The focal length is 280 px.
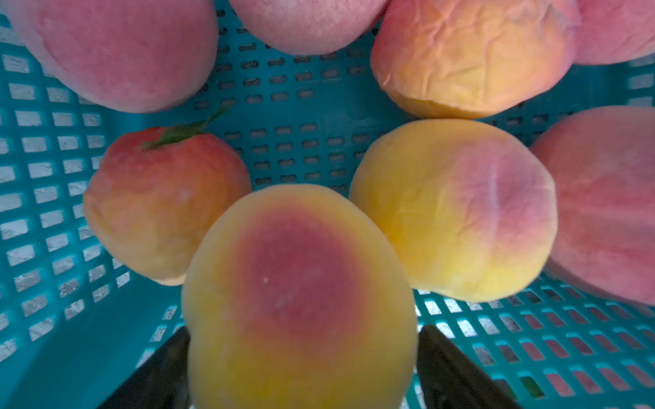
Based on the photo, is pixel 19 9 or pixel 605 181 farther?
pixel 605 181

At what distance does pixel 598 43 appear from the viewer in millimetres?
112

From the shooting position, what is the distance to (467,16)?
9.2 centimetres

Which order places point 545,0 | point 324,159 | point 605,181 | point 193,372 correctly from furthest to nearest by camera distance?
point 324,159 → point 605,181 → point 545,0 → point 193,372

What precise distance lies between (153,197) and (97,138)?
8.0 centimetres

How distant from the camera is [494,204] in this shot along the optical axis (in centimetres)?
9.6

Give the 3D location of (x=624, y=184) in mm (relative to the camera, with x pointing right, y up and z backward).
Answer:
(112, 7, -112)

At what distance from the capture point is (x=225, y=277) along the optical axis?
7.4 centimetres

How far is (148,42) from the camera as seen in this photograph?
0.093m

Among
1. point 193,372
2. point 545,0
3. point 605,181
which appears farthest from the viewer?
point 605,181

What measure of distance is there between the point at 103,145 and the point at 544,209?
0.688ft

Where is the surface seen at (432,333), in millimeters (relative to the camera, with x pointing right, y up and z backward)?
(33, -38, -93)

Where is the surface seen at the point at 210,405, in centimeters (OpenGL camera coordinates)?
(-2.9, -4.7, -7.0)

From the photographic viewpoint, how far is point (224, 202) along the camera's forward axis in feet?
0.389

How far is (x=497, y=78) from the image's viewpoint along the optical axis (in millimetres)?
101

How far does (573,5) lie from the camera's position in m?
0.097

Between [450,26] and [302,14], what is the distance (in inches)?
2.04

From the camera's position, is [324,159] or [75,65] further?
[324,159]

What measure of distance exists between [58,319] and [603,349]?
249mm

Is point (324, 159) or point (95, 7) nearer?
point (95, 7)

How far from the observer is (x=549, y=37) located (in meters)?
0.097

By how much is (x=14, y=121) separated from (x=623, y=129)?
0.827 feet

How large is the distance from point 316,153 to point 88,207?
0.111m
